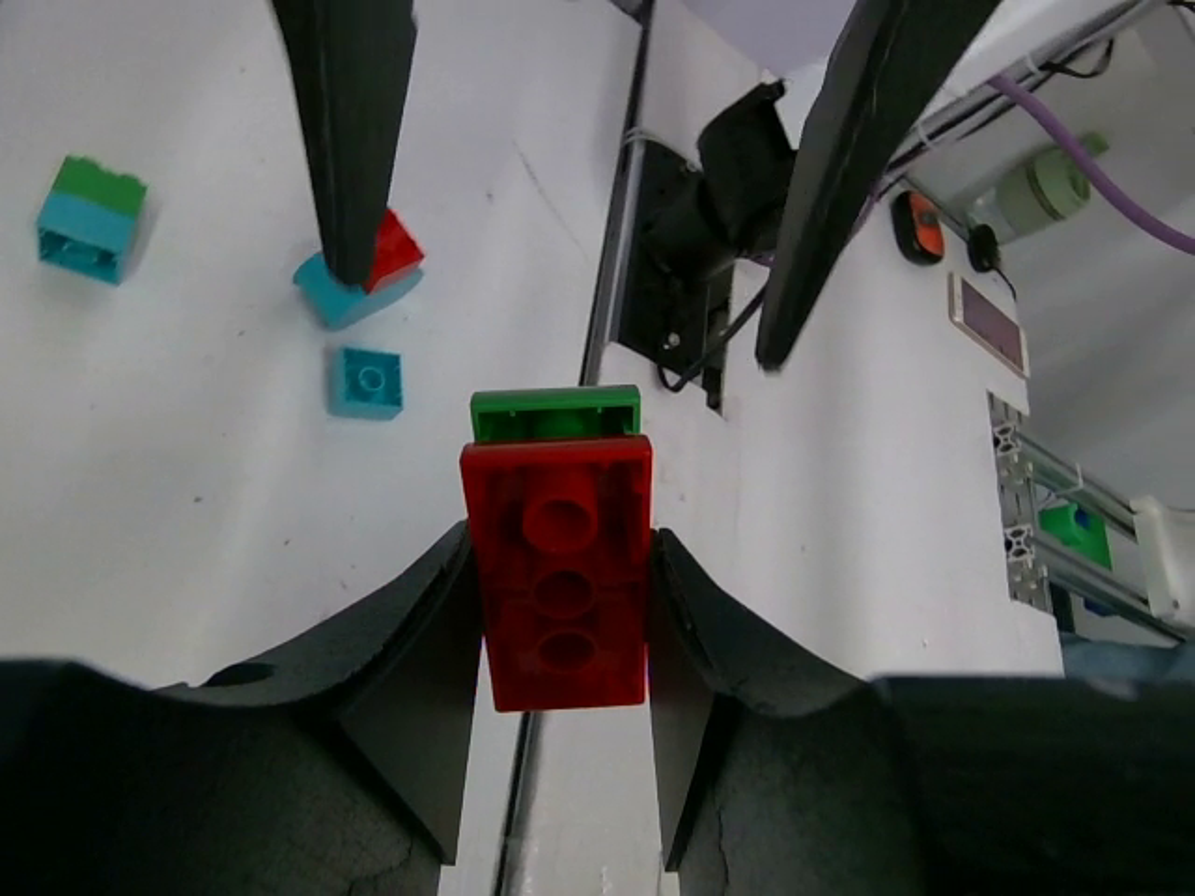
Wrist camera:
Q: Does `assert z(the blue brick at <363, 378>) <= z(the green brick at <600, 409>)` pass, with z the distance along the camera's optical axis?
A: no
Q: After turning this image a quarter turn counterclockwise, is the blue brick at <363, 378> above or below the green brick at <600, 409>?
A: below
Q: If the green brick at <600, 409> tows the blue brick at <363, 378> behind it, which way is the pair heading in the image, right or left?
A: right
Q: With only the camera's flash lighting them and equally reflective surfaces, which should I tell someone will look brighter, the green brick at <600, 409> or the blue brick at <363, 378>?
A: the green brick
